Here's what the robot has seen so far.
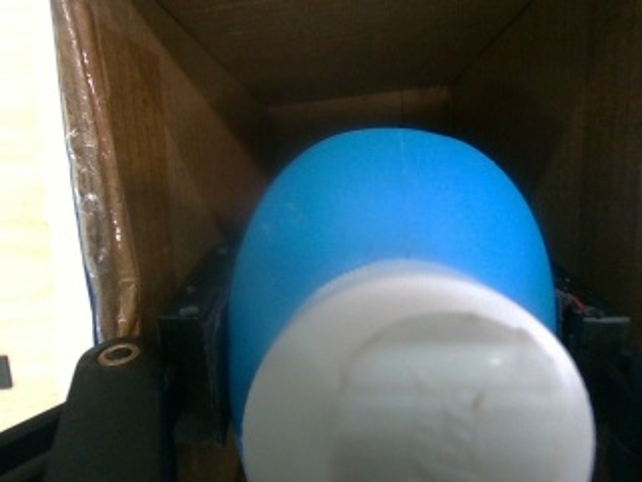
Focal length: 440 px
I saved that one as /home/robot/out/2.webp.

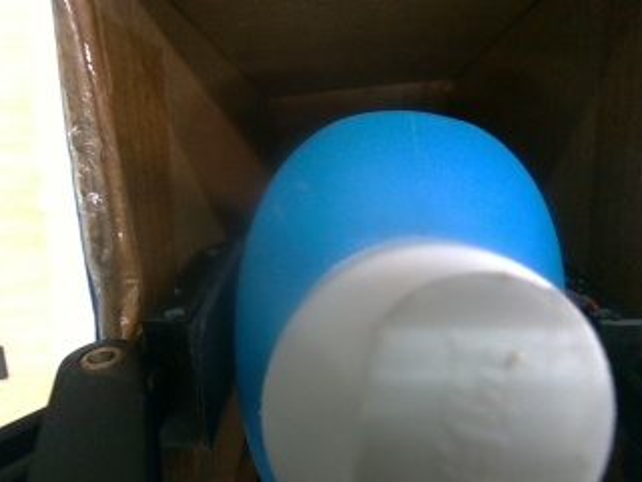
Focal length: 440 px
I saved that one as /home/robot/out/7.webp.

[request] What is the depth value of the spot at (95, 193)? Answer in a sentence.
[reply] In camera coordinates, the spot at (95, 193) has a depth of 6.9 cm.
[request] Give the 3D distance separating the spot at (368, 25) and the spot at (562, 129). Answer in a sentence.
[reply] The 3D distance between the spot at (368, 25) and the spot at (562, 129) comes to 6.2 cm.
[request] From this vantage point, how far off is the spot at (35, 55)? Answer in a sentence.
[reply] The spot at (35, 55) sits 24.6 cm from the camera.
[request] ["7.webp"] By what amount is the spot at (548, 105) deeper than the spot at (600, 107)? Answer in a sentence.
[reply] The depth of the spot at (548, 105) minus the depth of the spot at (600, 107) comes out to 2.2 cm.
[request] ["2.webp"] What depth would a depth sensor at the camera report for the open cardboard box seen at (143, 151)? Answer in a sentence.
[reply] The distance between the lens and the open cardboard box seen at (143, 151) is 8.5 cm.
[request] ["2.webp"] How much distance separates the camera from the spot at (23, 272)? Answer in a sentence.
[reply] Measured from the camera, the spot at (23, 272) is 26.8 cm away.
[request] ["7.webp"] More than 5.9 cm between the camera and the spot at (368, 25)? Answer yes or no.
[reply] Yes
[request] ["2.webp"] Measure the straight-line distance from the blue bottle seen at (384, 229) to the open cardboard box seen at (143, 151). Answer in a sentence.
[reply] The blue bottle seen at (384, 229) and the open cardboard box seen at (143, 151) are 5.0 cm apart.
